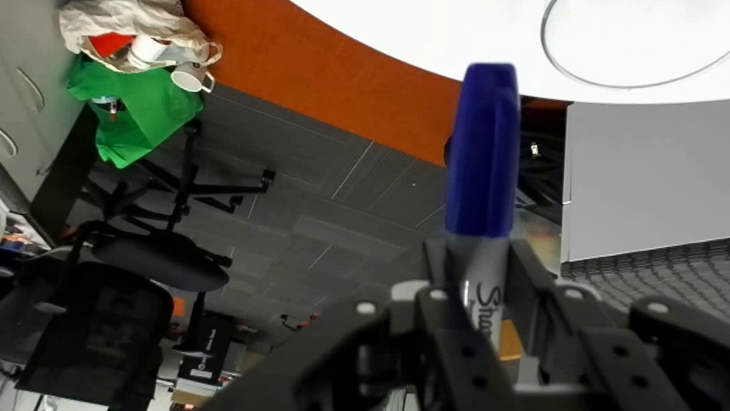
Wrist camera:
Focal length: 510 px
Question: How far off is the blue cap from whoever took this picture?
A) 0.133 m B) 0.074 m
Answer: A)

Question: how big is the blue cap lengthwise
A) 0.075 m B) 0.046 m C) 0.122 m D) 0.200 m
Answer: B)

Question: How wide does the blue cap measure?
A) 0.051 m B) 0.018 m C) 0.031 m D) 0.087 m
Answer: B)

